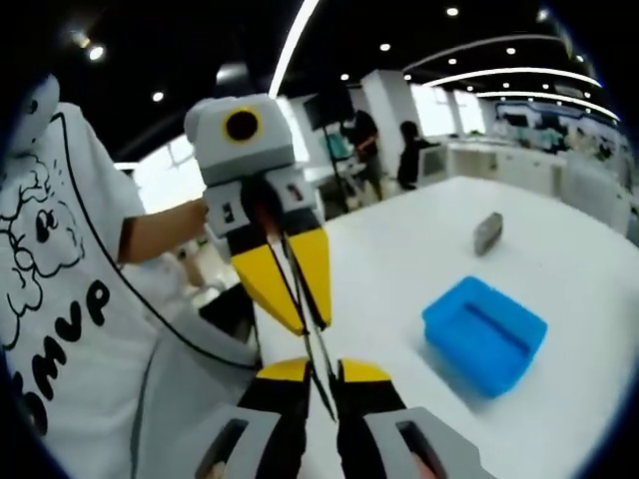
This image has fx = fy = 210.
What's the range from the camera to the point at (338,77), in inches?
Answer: 104
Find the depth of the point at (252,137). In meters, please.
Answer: 0.13
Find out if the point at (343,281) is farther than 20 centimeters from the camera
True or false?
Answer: true
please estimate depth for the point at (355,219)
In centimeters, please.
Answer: 76
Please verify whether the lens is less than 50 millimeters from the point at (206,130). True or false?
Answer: false
